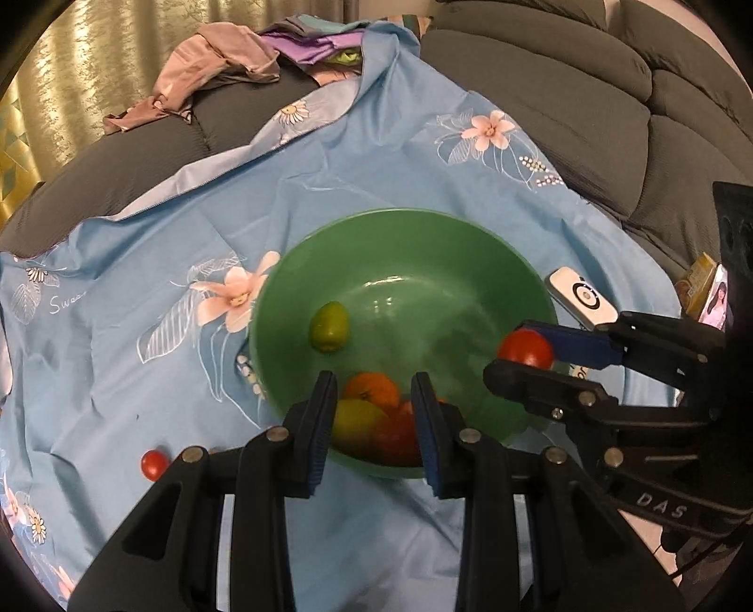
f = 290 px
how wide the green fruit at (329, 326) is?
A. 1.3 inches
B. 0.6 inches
A.
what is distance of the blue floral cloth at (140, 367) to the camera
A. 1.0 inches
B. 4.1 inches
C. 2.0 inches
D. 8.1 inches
D.
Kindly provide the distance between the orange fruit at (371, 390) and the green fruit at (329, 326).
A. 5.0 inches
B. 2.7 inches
B.
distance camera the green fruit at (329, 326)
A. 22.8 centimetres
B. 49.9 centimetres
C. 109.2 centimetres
A.
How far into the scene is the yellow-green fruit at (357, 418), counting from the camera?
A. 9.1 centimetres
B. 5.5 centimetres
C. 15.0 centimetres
C.
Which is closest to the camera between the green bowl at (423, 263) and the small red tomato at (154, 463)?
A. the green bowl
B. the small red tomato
B.
